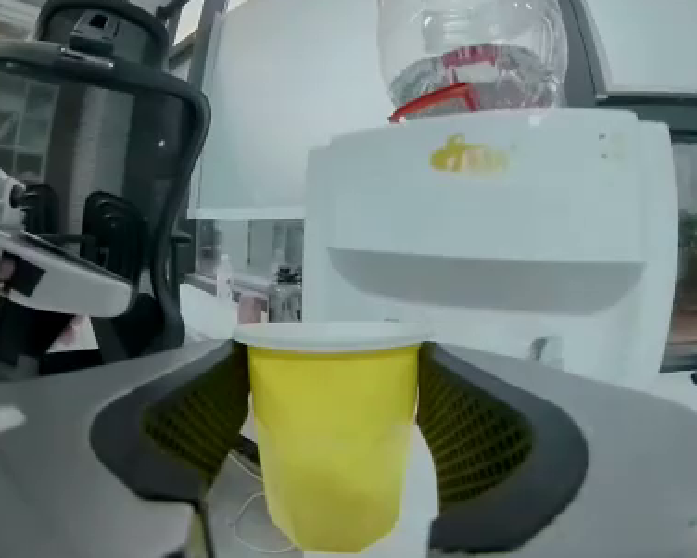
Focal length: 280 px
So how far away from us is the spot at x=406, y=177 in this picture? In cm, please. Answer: The spot at x=406, y=177 sits about 18.5cm away.
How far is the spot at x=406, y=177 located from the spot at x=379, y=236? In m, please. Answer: Roughly 0.047m in a straight line.
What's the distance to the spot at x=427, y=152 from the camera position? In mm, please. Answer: The depth is 177mm.
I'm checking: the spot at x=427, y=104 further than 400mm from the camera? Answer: No
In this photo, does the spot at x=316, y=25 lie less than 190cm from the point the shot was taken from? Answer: Yes
